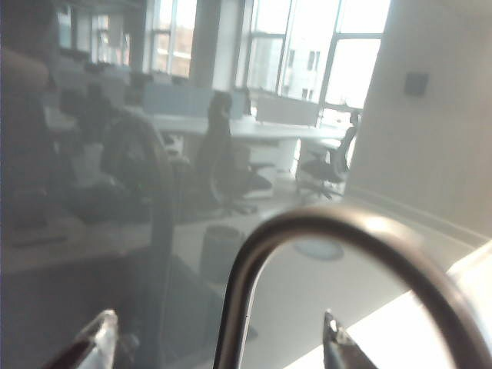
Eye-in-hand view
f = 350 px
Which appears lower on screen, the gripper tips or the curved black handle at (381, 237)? The gripper tips
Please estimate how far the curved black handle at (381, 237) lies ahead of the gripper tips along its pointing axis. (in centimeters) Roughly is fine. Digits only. 9
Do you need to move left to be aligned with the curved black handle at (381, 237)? No
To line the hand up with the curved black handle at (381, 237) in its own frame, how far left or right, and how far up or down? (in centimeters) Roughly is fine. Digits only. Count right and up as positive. 8, -4
